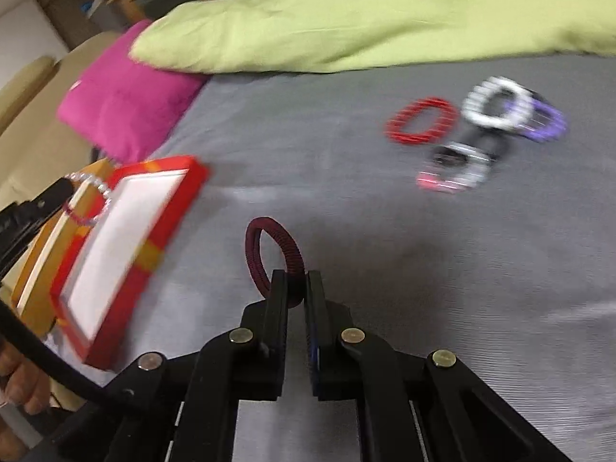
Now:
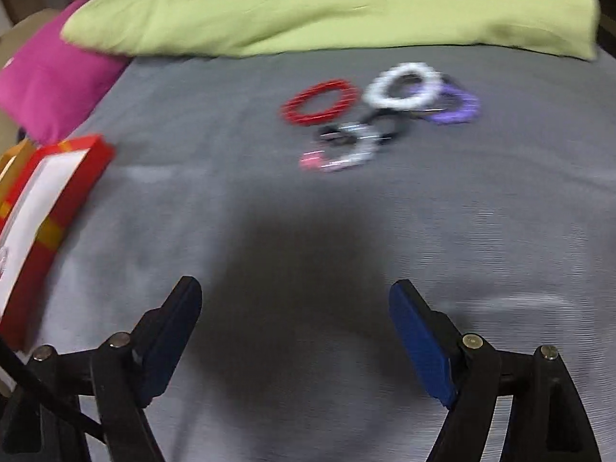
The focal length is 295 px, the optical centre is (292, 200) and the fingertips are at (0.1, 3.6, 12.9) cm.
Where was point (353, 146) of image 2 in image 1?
[466, 166]
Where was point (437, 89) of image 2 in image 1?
[528, 105]
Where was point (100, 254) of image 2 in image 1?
[205, 276]
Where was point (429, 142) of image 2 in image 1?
[529, 160]
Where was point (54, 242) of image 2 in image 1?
[150, 264]
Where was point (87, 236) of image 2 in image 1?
[188, 258]
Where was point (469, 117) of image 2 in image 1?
[558, 134]
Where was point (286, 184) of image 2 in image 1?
[408, 205]
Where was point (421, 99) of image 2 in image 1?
[517, 117]
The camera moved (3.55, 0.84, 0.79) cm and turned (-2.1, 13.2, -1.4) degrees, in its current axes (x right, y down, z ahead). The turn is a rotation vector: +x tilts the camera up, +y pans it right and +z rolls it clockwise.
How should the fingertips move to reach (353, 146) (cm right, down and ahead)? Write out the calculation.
Match in image 1: (466, 166)
Lens distortion: too large to triangulate
Depth ≈ 20.9 cm
Right of the camera = (x - centre x) * depth / focal length = (353 - 292) * 20.9 / 295 = 4.3 cm
Down from the camera = (y - centre y) * depth / focal length = (146 - 200) * 20.9 / 295 = -3.8 cm
From the fingertips = (right, down, depth) - fingertips = (4.3, -3.8, 20.9) - (0.1, 3.6, 12.9) = (4.2, -7.4, 8.0) cm
Would closing now pinch that exact spot? no
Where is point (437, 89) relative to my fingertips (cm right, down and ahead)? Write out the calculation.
Match in image 1: (528, 105)
Lens distortion: too large to triangulate
Depth ≈ 20.5 cm
Right of the camera ≈ 11.6 cm
Down from the camera ≈ -8.9 cm
From the fingertips = (right, down, depth) - fingertips = (11.6, -8.9, 20.5) - (0.1, 3.6, 12.9) = (11.5, -12.5, 7.6) cm
Would closing now pinch that exact spot? no
